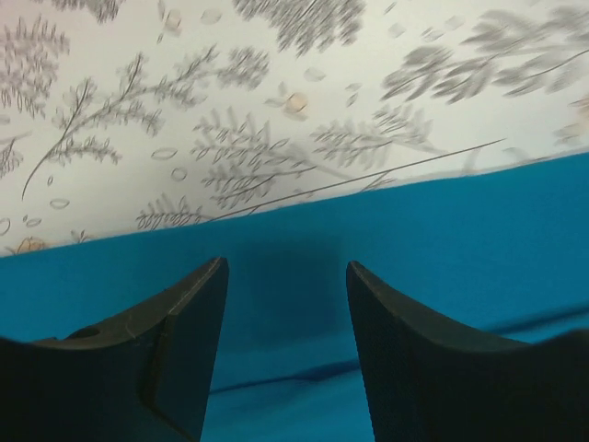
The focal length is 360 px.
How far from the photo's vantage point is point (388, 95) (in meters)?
0.158

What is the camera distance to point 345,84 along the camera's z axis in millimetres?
158

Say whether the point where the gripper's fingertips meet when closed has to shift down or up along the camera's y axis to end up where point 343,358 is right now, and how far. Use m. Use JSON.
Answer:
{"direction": "down", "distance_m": 0.045}

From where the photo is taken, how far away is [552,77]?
0.156 m

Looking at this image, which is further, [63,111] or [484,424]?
[63,111]

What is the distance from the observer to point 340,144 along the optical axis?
0.531 ft

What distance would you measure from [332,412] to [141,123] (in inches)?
6.33

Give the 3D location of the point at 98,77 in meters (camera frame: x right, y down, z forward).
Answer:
(-0.085, -0.066, 0.160)

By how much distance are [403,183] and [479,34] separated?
0.233 feet

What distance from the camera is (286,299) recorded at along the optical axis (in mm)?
167

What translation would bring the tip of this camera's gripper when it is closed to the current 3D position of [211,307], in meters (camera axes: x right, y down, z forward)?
(-0.024, 0.010, -0.028)

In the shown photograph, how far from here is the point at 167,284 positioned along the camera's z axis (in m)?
0.169

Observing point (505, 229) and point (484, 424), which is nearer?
point (484, 424)

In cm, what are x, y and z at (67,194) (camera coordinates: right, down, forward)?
(-10.3, -1.4, 16.8)

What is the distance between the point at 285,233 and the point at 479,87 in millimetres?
107

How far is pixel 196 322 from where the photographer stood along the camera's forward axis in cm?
10.2

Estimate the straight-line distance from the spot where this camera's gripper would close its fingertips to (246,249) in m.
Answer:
0.024

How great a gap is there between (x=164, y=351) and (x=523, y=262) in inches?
6.20

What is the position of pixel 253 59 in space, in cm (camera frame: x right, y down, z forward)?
(-1.5, -7.2, 15.7)

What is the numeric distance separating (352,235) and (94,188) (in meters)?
0.121

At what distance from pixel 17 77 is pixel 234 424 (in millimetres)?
189

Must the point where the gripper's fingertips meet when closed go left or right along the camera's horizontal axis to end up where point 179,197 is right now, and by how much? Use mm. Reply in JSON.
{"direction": "left", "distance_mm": 48}

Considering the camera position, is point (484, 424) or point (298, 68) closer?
point (484, 424)

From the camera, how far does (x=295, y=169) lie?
16.4 centimetres

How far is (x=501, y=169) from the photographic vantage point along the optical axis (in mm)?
162
